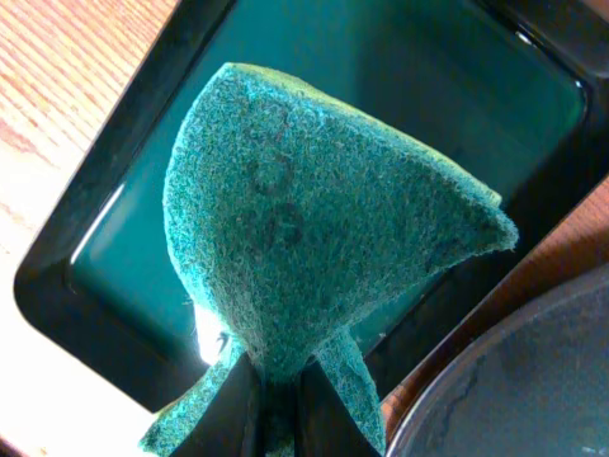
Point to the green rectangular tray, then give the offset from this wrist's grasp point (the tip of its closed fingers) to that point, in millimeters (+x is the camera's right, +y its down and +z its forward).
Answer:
(122, 241), offset (-100, -26, 140)

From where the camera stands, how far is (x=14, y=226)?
0.239 m

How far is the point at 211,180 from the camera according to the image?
8.3 centimetres

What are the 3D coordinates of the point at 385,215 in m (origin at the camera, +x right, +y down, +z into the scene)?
(0.015, -0.003, 0.080)

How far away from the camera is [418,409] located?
233 mm

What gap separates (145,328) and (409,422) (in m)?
0.164

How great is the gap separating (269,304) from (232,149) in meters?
0.032

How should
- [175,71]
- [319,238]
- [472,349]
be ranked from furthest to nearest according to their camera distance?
[472,349] > [175,71] > [319,238]

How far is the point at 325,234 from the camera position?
0.261 feet

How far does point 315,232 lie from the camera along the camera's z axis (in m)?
0.079

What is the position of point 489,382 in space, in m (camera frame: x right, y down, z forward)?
(0.105, 0.088, 0.242)

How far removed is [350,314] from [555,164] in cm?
18.0

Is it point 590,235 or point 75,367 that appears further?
point 75,367

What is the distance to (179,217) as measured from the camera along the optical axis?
0.281ft

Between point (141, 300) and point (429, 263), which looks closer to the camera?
point (429, 263)

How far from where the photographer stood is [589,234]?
0.227 meters

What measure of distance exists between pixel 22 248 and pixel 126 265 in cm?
6.9

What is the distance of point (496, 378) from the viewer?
0.793 ft

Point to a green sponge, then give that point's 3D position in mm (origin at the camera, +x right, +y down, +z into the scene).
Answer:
(311, 217), at (1, -2, 79)
